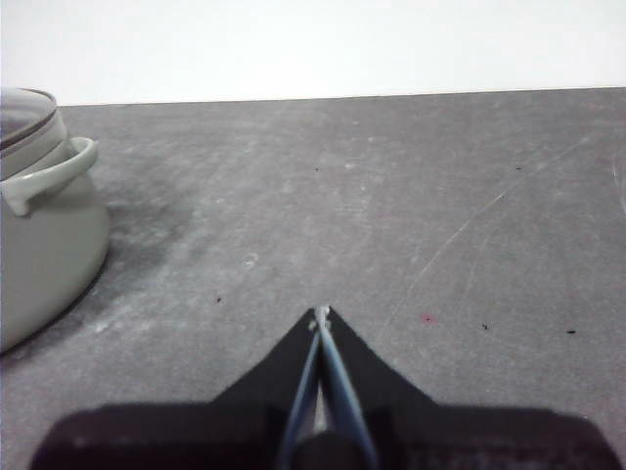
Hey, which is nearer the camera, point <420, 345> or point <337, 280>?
Point <420, 345>

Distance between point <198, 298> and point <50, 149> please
14.8 centimetres

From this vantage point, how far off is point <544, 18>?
63.1 centimetres

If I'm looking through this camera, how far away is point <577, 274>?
32.9 centimetres

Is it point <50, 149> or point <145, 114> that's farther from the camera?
Point <145, 114>

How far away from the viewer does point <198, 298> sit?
34.8 centimetres

